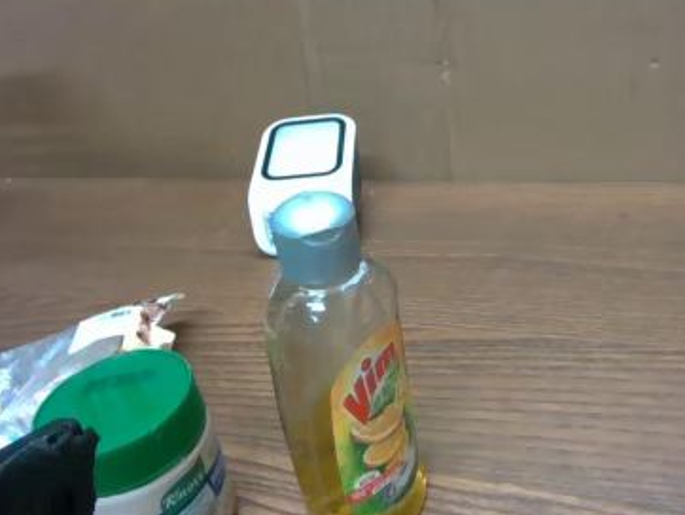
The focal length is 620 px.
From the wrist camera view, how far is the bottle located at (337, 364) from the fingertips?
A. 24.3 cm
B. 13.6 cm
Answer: B
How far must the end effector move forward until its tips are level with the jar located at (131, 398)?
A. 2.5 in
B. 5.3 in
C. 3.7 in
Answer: B
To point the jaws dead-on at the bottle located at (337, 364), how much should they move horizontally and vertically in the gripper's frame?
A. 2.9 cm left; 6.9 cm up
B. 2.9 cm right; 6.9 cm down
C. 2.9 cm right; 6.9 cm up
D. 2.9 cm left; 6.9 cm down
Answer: D
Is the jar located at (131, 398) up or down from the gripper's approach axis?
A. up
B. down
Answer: B
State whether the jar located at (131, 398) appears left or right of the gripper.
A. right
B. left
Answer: B
